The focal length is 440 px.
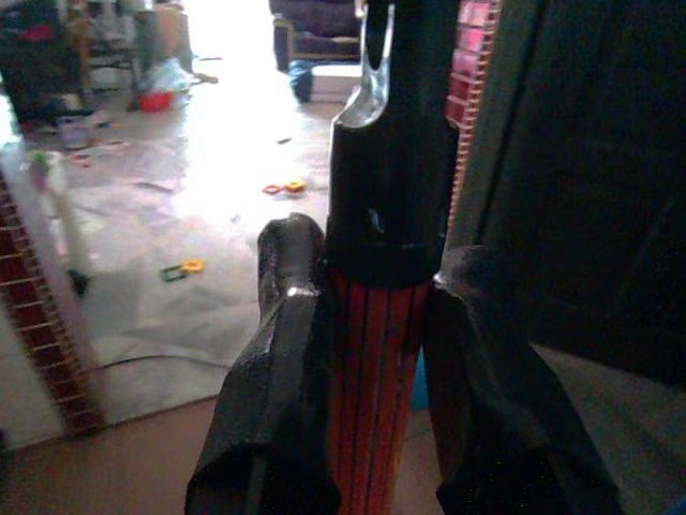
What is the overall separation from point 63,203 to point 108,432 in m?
0.640

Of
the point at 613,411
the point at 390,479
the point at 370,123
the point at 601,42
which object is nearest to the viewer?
the point at 370,123

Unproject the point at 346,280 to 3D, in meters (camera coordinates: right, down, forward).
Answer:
(0.000, 0.005, 0.083)

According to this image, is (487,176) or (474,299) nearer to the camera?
(474,299)

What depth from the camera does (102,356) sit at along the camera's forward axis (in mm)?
1067

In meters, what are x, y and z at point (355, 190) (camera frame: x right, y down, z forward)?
(0.002, -0.011, 0.075)

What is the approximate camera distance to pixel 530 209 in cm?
103.6

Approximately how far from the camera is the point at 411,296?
8.3 cm

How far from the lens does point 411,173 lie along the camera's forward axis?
7.3 cm

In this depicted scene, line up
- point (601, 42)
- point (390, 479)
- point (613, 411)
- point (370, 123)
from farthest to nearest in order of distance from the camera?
point (613, 411) > point (601, 42) > point (390, 479) > point (370, 123)

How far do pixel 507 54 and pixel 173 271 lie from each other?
3.586 feet

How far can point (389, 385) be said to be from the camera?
9.4 centimetres

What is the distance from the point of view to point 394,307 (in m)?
0.083

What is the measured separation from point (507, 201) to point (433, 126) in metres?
1.053

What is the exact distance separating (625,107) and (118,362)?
1257 mm

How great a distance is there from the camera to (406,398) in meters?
0.102

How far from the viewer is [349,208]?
7.7cm

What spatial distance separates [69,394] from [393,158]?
38.66 inches

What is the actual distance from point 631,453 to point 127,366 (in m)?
1.159

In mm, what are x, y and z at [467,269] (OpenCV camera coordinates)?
(27, 3, 98)

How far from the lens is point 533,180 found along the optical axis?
1002mm

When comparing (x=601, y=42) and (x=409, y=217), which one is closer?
(x=409, y=217)
